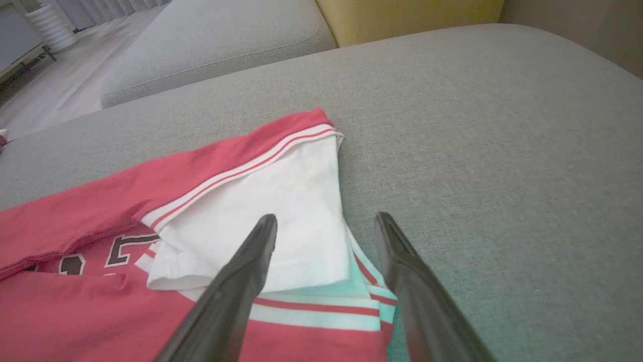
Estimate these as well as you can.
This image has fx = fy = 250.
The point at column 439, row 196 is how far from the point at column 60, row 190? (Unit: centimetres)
36.2 centimetres
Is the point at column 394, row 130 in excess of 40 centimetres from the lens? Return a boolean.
false
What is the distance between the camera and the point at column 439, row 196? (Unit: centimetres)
17.6 centimetres
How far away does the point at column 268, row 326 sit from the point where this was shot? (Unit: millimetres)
138 millimetres
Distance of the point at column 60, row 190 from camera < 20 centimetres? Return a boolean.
false
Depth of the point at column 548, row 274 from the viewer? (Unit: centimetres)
14.0 centimetres
